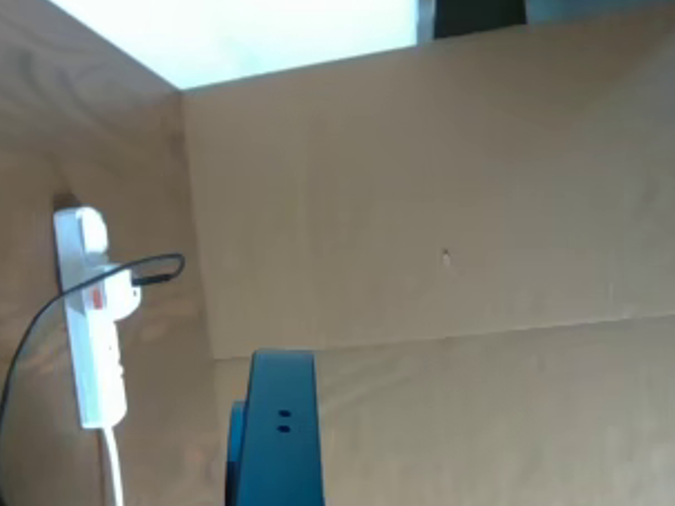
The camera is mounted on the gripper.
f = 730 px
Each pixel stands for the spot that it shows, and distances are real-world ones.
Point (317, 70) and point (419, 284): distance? 0.336 metres
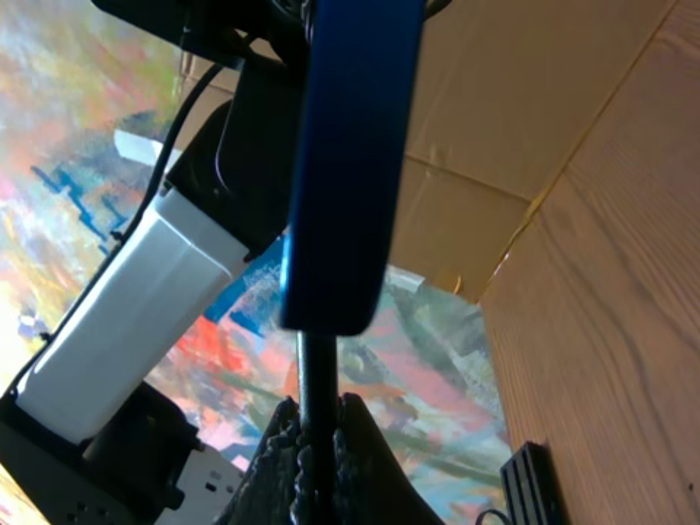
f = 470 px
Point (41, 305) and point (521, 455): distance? 1.042 metres
